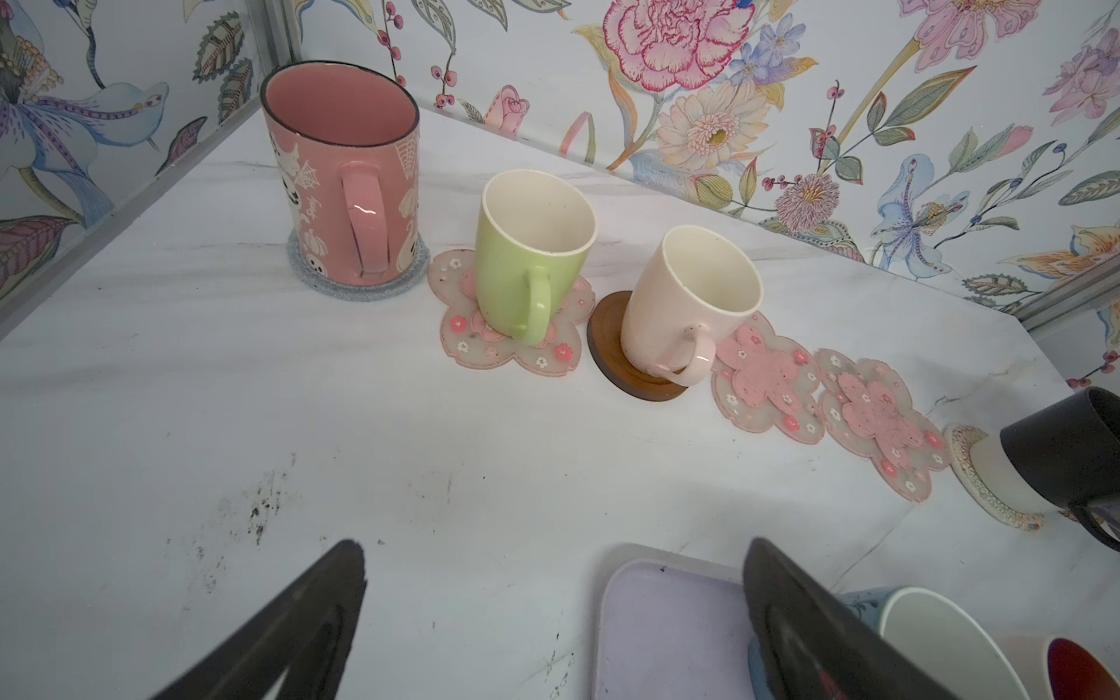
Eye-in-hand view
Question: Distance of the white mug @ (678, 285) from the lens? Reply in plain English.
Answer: The depth is 0.263 m.

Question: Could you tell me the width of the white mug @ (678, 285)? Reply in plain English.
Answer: Something like 0.073 m.

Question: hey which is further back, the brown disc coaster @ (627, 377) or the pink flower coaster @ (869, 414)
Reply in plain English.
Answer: the pink flower coaster

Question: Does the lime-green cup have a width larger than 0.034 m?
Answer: yes

